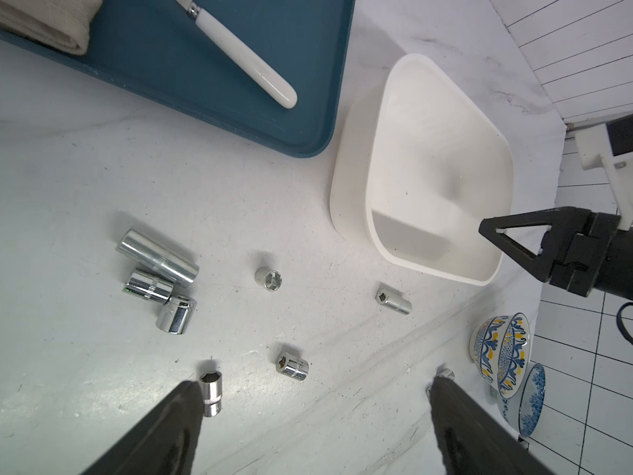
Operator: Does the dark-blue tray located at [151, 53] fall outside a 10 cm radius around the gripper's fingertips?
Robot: Yes
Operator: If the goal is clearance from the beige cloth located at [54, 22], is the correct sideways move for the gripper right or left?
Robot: Right
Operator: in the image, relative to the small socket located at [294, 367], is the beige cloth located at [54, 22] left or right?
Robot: Left
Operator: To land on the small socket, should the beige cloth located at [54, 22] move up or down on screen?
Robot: Down
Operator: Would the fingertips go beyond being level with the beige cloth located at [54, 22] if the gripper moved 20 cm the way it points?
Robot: Yes
